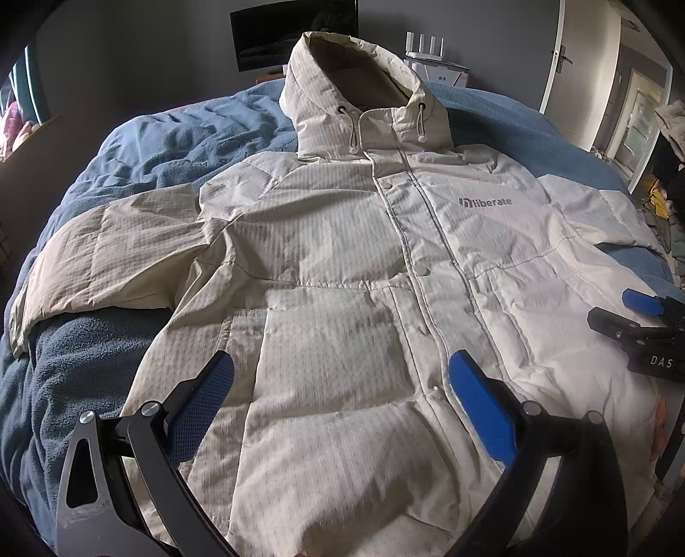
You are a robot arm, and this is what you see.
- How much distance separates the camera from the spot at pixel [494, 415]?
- about 6.7 cm
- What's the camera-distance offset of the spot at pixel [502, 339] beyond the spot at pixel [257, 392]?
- about 3.9 cm
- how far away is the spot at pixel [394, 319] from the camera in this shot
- about 22.0 cm
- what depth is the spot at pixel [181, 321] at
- about 18.1 cm
